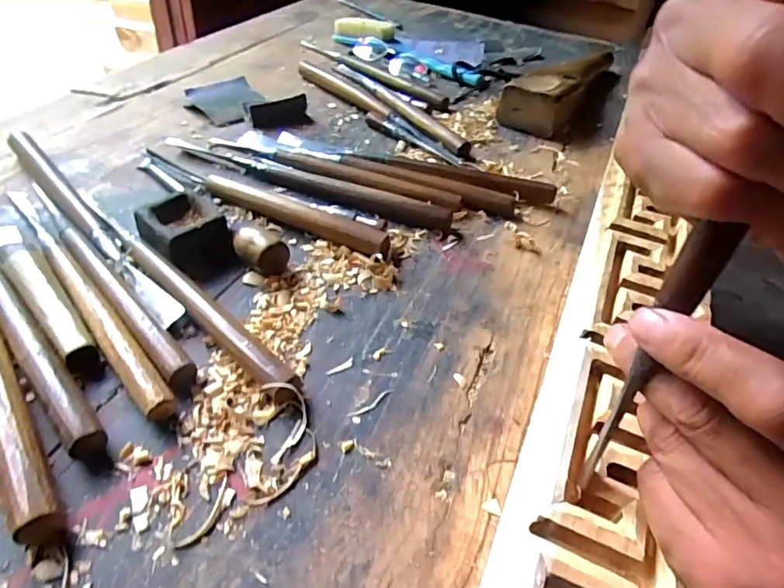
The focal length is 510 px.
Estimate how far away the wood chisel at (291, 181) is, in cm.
42.8
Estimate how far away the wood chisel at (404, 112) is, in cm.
55.9
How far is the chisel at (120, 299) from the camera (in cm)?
32.8
